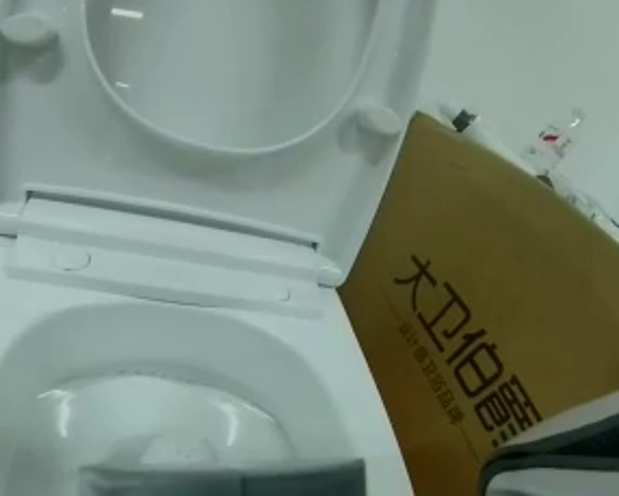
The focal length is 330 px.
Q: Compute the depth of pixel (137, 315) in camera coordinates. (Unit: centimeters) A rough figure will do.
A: ~25 cm
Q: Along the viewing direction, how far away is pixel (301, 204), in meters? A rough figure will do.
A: ~0.35 m
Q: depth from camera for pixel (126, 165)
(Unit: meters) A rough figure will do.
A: ~0.26 m
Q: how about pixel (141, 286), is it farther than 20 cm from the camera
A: yes
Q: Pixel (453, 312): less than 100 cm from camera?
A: yes
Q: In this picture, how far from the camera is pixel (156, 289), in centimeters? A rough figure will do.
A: ~26 cm
